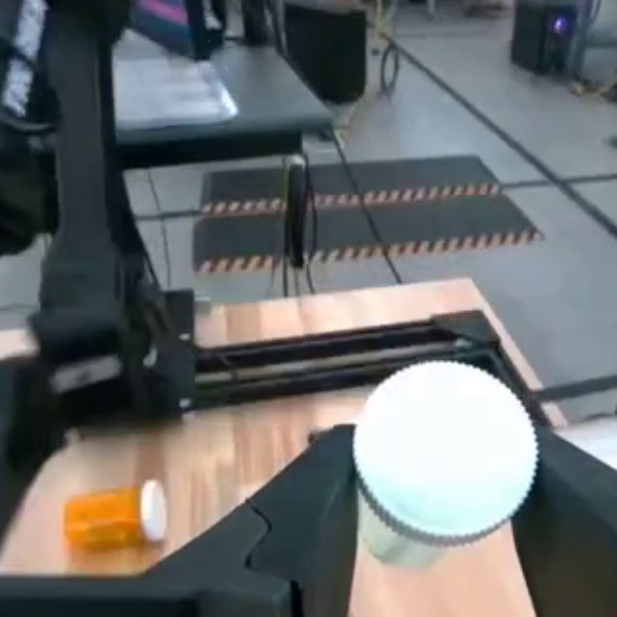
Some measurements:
Query: How far does the white cap at pixel (444, 446) sit from the bottle at pixel (114, 517)? Report lengths in inches. Don't use digits.
Result: Eighteen inches.
